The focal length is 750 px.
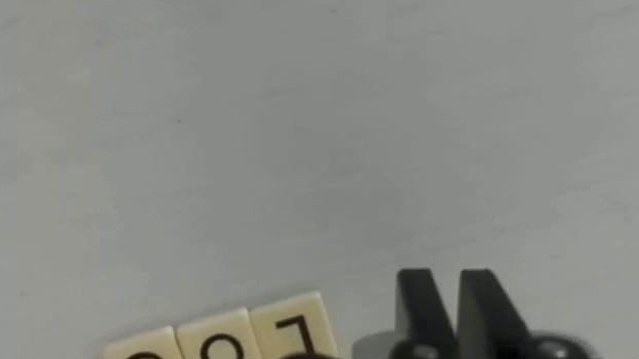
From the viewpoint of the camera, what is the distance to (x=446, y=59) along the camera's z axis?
0.582 feet

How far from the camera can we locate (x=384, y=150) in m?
0.181

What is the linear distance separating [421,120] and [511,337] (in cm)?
6.3

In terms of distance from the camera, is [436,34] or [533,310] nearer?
[436,34]

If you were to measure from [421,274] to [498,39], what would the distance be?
5.8 cm

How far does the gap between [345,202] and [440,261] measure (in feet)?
0.097

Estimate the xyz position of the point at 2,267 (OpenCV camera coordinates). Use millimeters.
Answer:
(-76, 21, 179)

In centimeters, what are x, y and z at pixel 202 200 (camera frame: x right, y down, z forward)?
(-2.8, 0.5, 18.0)

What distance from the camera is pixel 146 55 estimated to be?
17.0cm

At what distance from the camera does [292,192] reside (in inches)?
7.15

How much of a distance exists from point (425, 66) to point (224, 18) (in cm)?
4.7

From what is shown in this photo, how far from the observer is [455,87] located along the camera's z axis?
0.179m

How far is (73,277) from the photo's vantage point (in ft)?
0.595

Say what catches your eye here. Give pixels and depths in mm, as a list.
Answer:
- table [15,162]: 173 mm

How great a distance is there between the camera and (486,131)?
7.20 inches

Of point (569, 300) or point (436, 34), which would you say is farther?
point (569, 300)

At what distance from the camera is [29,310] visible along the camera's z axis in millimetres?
182
